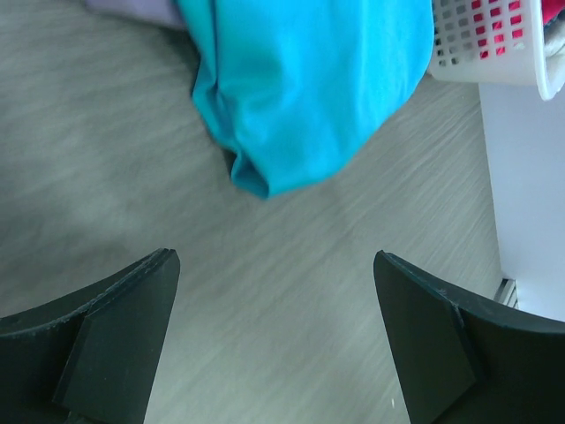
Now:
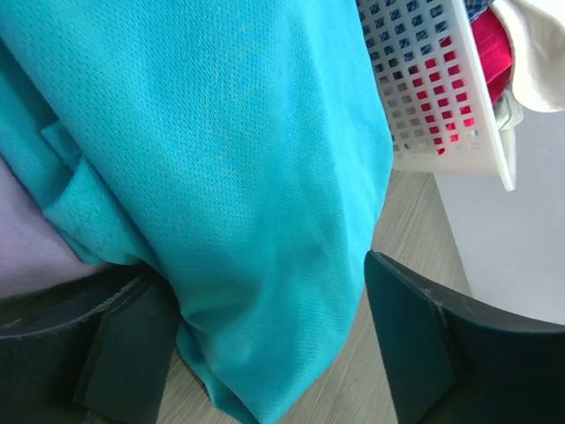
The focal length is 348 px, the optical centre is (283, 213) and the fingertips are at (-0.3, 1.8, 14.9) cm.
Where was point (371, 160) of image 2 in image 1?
[410, 41]
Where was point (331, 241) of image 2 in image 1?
[345, 73]
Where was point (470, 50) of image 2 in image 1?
out of view
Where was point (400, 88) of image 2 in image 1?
out of view
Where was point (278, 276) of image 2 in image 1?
[299, 88]
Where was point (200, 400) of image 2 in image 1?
[222, 178]
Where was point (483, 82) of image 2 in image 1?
out of view
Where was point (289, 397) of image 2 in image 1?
[293, 177]
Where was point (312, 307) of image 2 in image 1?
[322, 124]
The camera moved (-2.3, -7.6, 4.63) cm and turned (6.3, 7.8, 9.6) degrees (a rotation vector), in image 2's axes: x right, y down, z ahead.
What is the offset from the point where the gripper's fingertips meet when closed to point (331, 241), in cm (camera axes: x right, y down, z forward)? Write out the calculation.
Match in image 1: (345, 73)
Lens distortion: small
With the camera's turn undone = (345, 73) rotated by (-6.3, -7.8, -9.6) degrees = (276, 113)
Disparity in y = 113 − 241 = -128 px
Pixels from centre = 113 − 213 = -100 px
Depth = (focal length × move down − pixels from centre × move ahead) / disparity = (348 × (-7.6) − (-100) × 4.63) / (-128) = (-2644.8 − (-463)) / (-128) = -2181.8 / (-128) = 17.0 cm
Right of the camera = (x − centre x) × depth / focal length = (331 − 283) × 17.0 / 348 = 2.3 cm
Down from the camera = (y − centre y) × depth / focal length = (241 − 213) × 17.0 / 348 = 1.4 cm
Offset = (right, down, depth) − fingertips = (2.3, 1.4, 17.0) − (-0.3, 1.8, 14.9) = (2.6, -0.4, 2.1) cm
Between the fingers? no
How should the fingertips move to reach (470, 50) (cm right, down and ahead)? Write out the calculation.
Match in image 1: out of view, so can't triangulate
Estimated depth ≈ 22.8 cm
Right of the camera ≈ 12.5 cm
Down from the camera ≈ -10.8 cm
Offset = (right, down, depth) − fingertips = (12.5, -10.8, 22.8) − (-0.3, 1.8, 14.9) = (12.8, -12.6, 7.9) cm
Between the fingers? no
